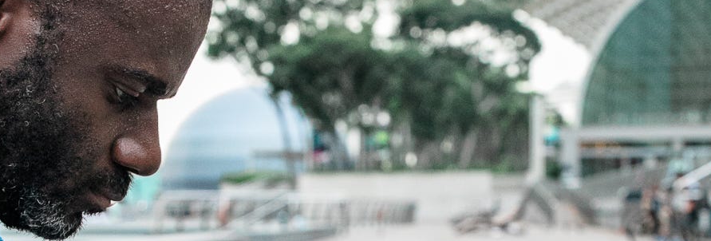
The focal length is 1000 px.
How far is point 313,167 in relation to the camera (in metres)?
47.5

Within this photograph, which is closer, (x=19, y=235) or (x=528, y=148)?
(x=19, y=235)

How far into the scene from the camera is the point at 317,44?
39271 mm

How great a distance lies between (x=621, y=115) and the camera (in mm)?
65060

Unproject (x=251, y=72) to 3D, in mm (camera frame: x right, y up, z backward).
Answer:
(-4367, 2033, -42109)

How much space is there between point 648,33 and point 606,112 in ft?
18.4

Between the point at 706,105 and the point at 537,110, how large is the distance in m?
10.1

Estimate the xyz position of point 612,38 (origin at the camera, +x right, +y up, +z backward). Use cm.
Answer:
(1643, 523, -6535)

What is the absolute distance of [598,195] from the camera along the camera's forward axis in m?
38.0

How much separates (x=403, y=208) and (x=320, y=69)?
258 inches

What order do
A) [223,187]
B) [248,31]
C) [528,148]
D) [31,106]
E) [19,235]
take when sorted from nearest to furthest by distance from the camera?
[31,106] → [19,235] → [248,31] → [223,187] → [528,148]

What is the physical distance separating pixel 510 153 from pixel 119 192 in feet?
252

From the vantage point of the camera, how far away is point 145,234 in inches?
719

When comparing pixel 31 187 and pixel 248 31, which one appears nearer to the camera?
pixel 31 187

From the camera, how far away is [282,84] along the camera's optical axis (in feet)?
134

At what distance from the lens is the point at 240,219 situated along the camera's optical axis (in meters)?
24.9

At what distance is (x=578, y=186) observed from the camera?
41.0 m

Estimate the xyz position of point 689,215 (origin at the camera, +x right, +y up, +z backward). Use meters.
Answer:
(5.63, -1.61, -17.24)

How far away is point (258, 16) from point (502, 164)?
18365 millimetres

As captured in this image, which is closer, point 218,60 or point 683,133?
point 218,60

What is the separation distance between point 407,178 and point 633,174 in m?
11.6

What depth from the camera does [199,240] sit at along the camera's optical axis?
1292 cm

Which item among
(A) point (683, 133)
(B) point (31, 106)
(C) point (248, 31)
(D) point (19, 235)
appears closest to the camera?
(B) point (31, 106)
